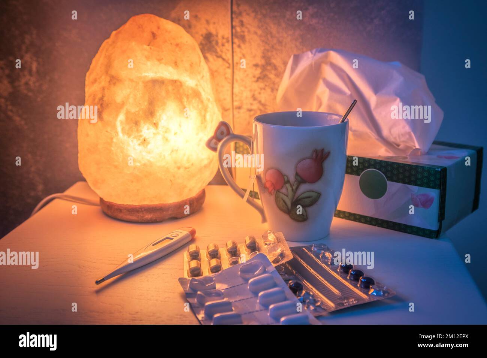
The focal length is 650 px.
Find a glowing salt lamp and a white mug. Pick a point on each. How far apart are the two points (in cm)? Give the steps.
Glowing salt lamp: pixel (148, 123), depth ≈ 57.5 cm
White mug: pixel (296, 170), depth ≈ 54.3 cm
Gap across the image ≈ 13.5 cm
Depth gap = 57.5 - 54.3 = 3.2 cm
Straight-line distance = √(gap across the image² + depth gap²) = √(13.5² + 3.2²) = 13.9 cm
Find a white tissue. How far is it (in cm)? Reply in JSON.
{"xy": [370, 95], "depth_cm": 61.1}
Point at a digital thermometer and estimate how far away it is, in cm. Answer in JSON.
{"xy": [153, 252], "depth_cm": 53.5}
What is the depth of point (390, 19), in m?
0.653
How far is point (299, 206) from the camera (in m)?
0.554
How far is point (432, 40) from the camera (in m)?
0.656
